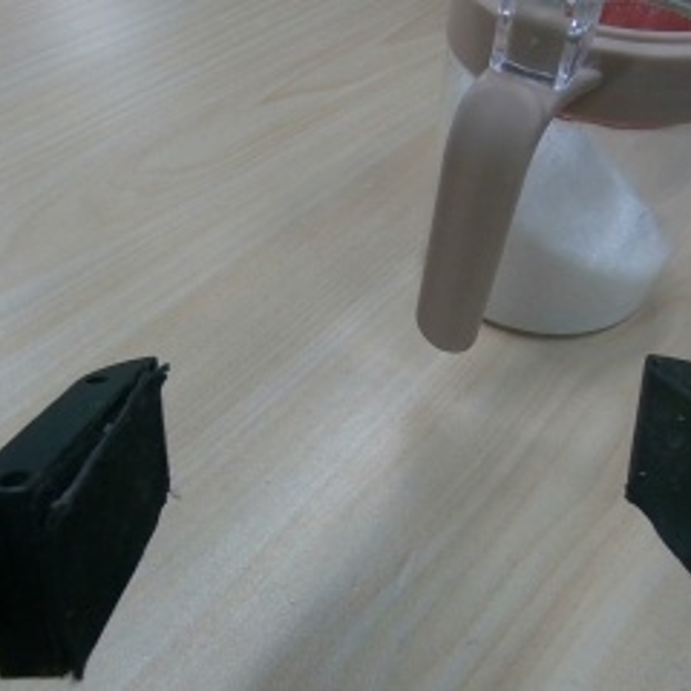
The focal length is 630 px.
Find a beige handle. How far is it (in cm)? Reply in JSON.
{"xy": [511, 107], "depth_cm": 12.3}
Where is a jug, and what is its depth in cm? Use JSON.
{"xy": [594, 79], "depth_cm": 13.1}
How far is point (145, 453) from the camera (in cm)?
9.0
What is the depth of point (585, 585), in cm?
15.1
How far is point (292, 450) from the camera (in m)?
0.174
